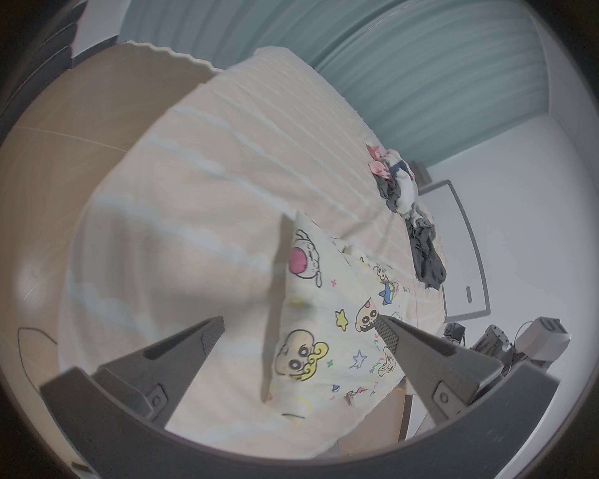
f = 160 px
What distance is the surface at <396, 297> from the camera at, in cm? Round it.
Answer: around 24 cm
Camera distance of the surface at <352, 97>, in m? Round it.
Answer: around 1.00 m
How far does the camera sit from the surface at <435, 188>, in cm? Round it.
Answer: around 148 cm
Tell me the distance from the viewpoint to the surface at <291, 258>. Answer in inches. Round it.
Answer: around 6 in
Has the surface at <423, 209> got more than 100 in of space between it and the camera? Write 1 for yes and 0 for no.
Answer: 0
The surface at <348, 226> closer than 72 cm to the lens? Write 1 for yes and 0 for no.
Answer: 1
